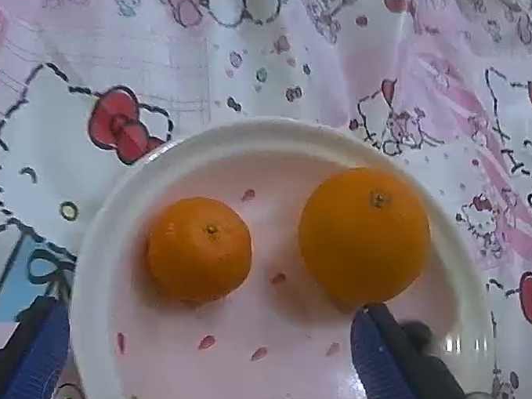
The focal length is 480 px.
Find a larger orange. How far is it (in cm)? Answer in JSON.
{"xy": [363, 236], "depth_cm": 19.4}
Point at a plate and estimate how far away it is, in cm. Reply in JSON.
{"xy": [186, 389], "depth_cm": 18.9}
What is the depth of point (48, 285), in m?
0.188
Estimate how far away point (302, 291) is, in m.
0.224
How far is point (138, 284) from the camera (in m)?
0.199
